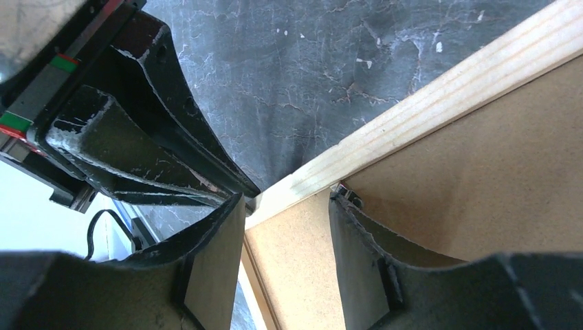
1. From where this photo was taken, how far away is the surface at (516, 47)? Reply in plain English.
8.3 cm, roughly.
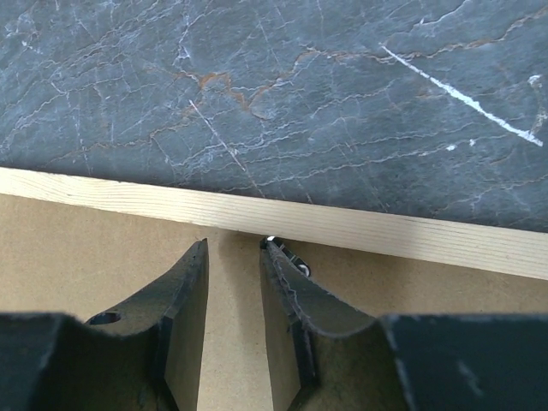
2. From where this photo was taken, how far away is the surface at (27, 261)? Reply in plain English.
19.8 cm, roughly.
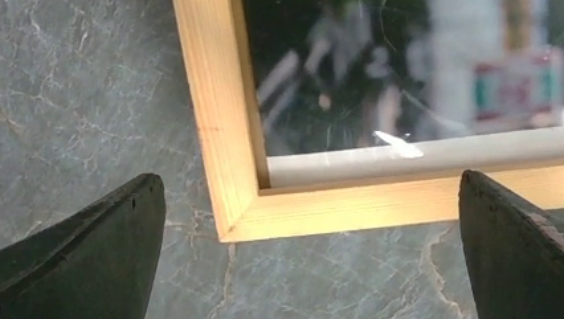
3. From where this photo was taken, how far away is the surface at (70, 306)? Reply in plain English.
9.5 cm, roughly.
